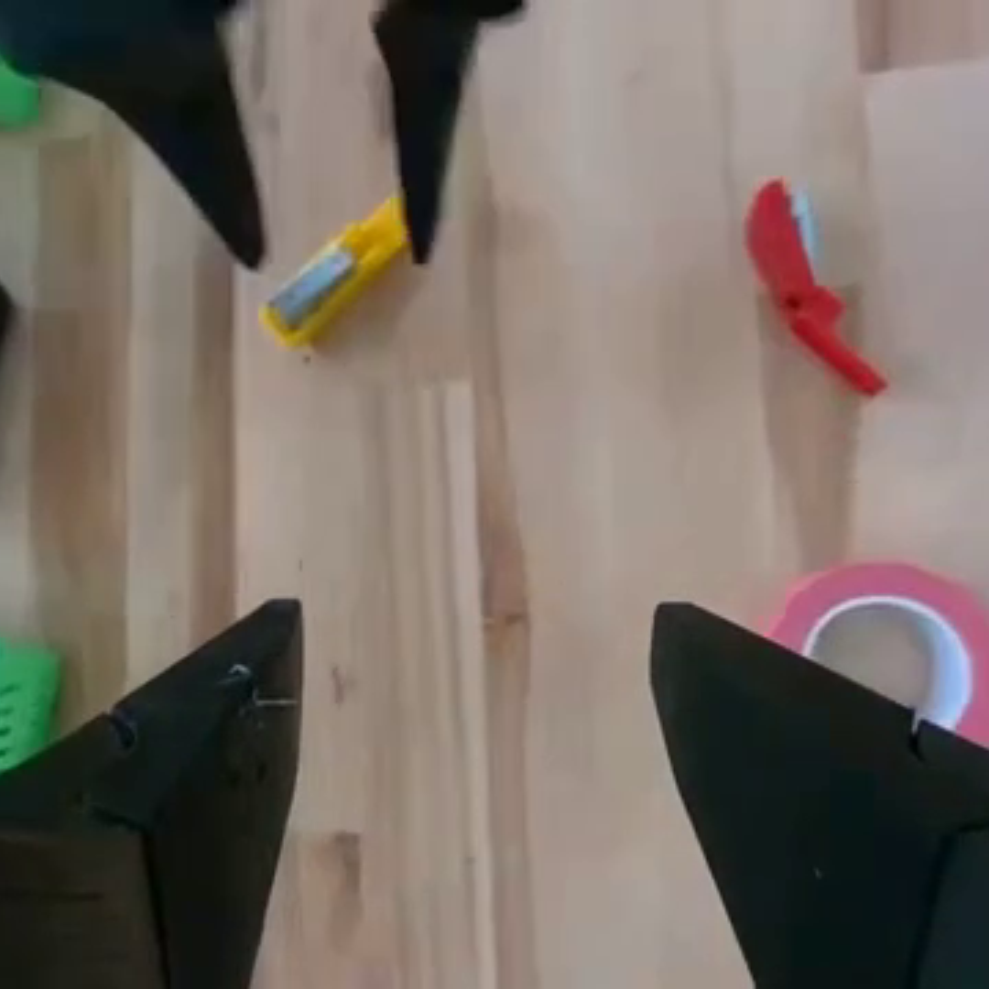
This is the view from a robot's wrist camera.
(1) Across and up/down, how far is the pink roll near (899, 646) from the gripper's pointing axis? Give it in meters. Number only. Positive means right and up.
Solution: (+0.141, -0.077)
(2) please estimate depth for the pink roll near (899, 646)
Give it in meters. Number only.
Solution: 0.267
